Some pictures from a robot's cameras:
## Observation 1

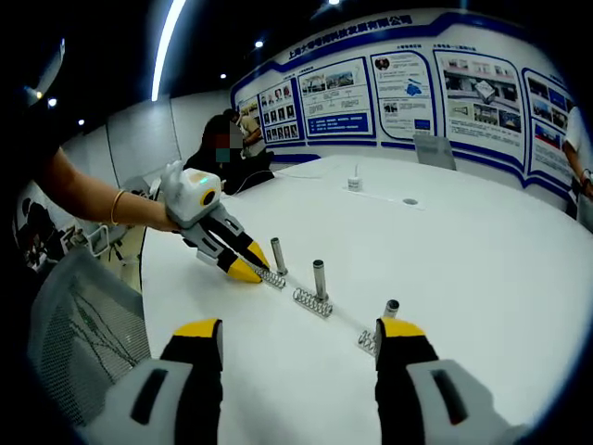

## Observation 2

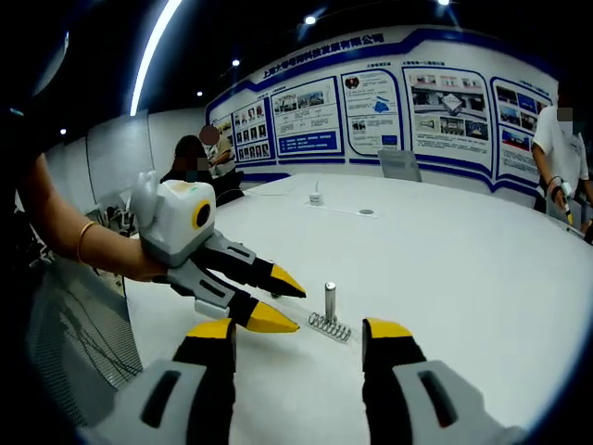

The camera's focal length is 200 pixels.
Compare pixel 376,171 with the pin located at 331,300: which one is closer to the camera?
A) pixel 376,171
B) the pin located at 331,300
B) the pin located at 331,300
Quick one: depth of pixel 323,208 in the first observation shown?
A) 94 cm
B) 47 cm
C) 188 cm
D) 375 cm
B) 47 cm
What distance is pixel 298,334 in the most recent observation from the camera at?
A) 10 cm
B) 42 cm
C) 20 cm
C) 20 cm
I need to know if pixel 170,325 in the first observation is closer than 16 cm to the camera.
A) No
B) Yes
A) No
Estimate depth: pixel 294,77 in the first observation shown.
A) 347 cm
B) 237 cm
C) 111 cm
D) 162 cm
B) 237 cm
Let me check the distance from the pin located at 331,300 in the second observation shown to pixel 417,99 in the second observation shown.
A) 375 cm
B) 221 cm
B) 221 cm
